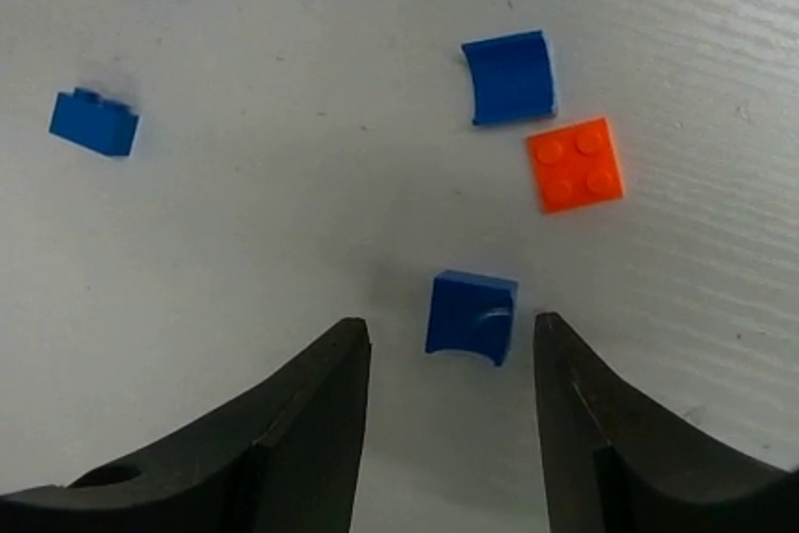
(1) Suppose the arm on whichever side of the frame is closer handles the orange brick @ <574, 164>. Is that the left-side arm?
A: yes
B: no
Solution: B
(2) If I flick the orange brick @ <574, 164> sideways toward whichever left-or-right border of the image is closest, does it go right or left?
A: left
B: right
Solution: B
